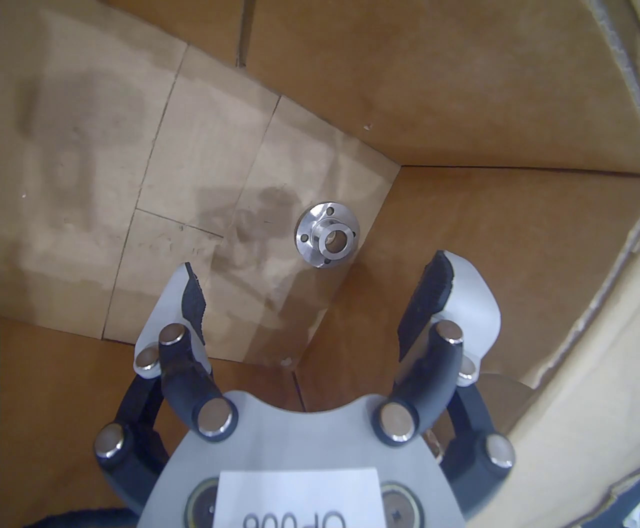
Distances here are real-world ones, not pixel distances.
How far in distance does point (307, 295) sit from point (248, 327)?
6.0 centimetres

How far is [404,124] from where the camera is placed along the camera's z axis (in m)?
0.127

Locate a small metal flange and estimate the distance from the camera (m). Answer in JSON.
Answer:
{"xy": [327, 241], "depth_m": 0.201}

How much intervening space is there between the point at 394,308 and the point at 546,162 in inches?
4.49

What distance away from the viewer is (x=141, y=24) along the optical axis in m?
0.126

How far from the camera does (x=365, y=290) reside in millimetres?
198

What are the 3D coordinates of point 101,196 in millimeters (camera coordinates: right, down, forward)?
(-137, -39, 152)

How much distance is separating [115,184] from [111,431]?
0.150 meters

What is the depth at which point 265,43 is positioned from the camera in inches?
4.15

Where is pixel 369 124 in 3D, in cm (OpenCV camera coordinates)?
(3.8, -8.4, 14.9)

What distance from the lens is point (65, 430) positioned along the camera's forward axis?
0.419ft

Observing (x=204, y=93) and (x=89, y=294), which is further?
(x=89, y=294)

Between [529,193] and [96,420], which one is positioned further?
[96,420]

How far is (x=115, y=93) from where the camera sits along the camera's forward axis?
13.6 centimetres

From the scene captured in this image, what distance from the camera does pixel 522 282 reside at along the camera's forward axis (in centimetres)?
10.2

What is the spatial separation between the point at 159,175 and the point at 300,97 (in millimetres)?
107

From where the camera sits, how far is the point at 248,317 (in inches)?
8.44

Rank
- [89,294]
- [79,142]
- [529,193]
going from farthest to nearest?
[89,294], [79,142], [529,193]
